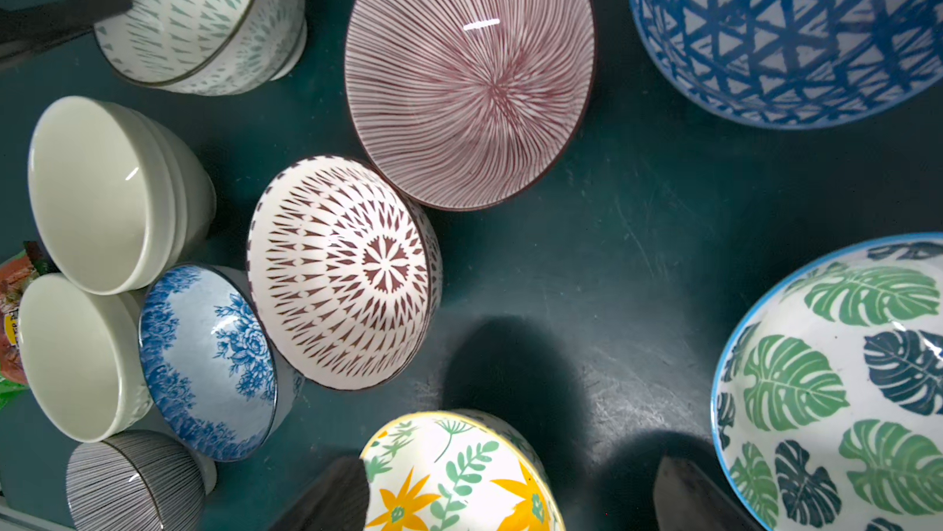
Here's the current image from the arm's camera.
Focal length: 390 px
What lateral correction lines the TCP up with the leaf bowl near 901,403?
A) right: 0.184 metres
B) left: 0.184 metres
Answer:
A
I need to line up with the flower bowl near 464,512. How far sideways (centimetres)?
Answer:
left: 2.0 centimetres
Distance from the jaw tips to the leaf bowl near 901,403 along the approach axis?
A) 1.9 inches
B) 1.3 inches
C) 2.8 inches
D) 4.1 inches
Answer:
C
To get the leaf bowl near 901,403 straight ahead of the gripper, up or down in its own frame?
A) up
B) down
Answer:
B
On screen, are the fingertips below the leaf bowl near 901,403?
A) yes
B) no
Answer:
A
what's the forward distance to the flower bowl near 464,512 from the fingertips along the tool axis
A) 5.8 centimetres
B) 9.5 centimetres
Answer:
B
